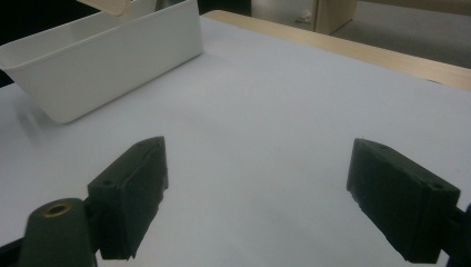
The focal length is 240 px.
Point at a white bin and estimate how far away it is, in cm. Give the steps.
Location: (101, 61)
Edge pixels: (21, 88), (199, 24)
Apparent span = sqrt((199 - 21)**2 + (88 - 24)**2) = 189 px
Physical span ~ 25.6 cm
Distance from the camera = focal length * physical span / apparent span = 240 * 25.6 / 189 = 32.5 cm
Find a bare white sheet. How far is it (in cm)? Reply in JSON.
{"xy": [261, 117], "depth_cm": 29.9}
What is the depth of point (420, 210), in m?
0.064
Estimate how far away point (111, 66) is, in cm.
33.2
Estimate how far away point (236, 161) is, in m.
0.255
